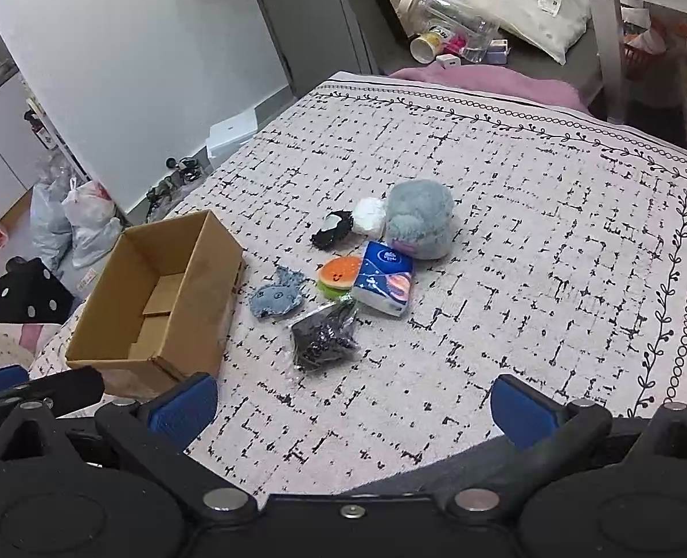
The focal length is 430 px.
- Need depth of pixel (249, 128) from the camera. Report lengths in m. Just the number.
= 1.48
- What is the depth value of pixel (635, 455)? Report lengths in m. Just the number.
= 0.06
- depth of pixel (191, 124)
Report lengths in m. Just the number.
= 1.57
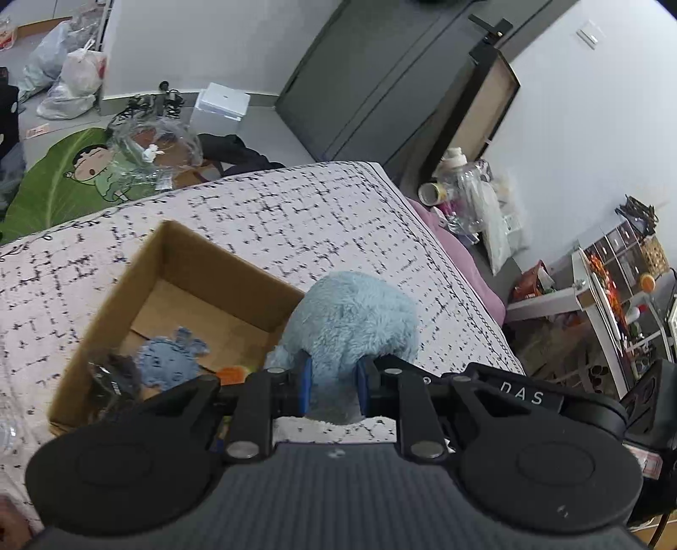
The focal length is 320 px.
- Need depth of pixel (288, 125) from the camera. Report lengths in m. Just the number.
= 1.49
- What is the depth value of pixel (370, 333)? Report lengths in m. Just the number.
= 0.15
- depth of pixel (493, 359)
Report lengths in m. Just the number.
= 0.56
